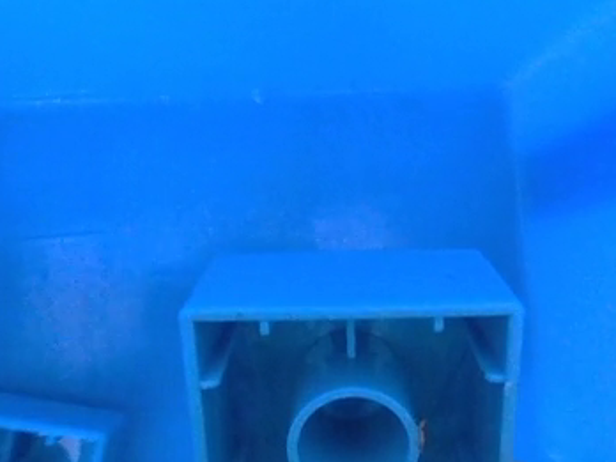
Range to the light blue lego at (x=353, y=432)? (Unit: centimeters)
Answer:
8
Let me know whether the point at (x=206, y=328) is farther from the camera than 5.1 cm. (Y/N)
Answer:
Y
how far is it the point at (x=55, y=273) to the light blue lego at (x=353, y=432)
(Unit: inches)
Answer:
3
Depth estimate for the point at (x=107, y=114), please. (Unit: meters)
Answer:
0.14
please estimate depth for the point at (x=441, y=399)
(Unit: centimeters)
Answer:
8
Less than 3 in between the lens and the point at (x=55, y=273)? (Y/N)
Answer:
N
